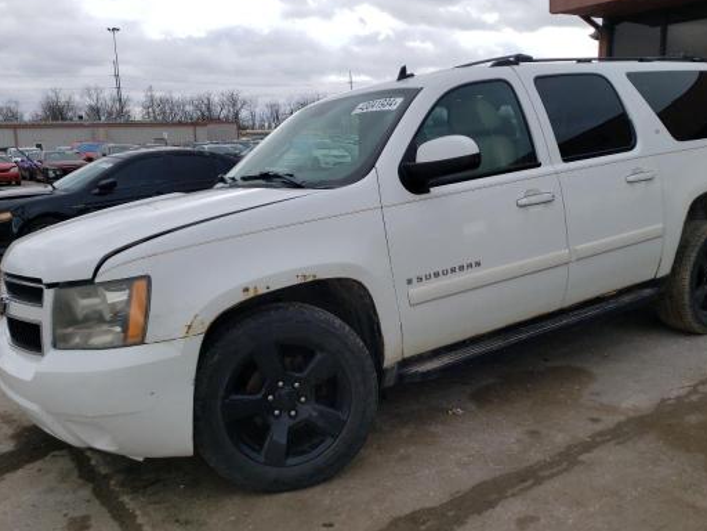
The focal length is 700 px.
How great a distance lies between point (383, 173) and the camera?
3.27 m

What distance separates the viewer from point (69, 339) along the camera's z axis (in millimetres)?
2780

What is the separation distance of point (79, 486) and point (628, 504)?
250 cm

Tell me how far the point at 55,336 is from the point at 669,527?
2537mm

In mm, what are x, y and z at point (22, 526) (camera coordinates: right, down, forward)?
(-1428, 1125, 3011)

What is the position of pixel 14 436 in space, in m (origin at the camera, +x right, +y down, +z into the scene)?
(-1.93, 0.97, 3.98)

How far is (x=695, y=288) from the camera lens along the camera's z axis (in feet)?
15.8

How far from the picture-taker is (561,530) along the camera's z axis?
268 centimetres

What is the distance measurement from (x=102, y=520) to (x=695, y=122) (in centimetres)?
435

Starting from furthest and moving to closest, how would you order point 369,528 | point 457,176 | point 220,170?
1. point 220,170
2. point 457,176
3. point 369,528

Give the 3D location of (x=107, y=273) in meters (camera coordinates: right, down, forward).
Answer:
(-0.95, 0.03, 2.71)

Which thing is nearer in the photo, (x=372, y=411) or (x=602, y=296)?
(x=372, y=411)

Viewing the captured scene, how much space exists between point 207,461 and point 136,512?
433 millimetres

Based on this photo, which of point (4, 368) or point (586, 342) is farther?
point (586, 342)

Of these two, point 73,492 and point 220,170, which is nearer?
point 73,492

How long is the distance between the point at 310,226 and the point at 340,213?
16 cm

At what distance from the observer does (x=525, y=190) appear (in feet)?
12.1

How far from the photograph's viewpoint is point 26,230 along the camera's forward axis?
917 cm

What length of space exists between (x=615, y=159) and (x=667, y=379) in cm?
138

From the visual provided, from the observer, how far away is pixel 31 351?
3.01m

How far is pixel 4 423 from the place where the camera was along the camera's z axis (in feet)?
13.7

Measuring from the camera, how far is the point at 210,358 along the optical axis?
2834 millimetres

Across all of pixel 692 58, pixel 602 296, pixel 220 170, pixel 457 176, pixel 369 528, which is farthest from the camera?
pixel 220 170
